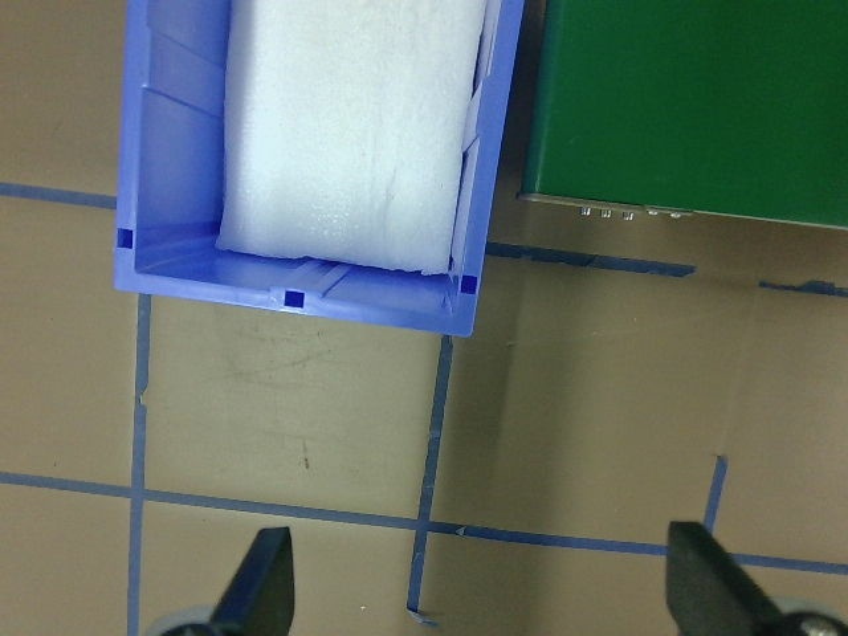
Measured at the fingertips, my distance to the white foam sheet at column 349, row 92 is 34.1 centimeters.
To be level with the blue plastic bin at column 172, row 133, the gripper must still advance 21.2 centimeters.
To face the blue plastic bin head-on, the hand should translate 16.1 centimeters to the left and 14.5 centimeters up.
